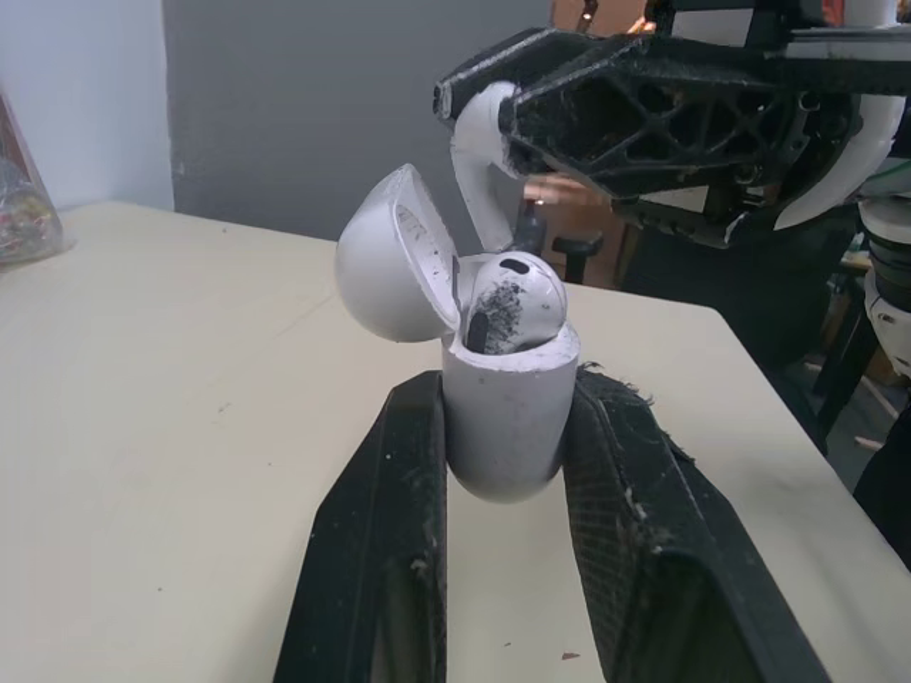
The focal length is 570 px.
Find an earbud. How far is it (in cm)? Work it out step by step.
Location: (517, 312)
Opposite edges: (512, 352), (525, 253)
Apparent span = √((525 − 512)² + (352 − 253)²) = 100 px
Physical span ≈ 1.4 cm
Distance from the camera = focal length × physical span ÷ apparent span = 570 × 1.4 ÷ 100 = 8.0 cm
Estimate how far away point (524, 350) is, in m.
0.077
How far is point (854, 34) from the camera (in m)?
0.112
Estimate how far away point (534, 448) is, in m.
0.082
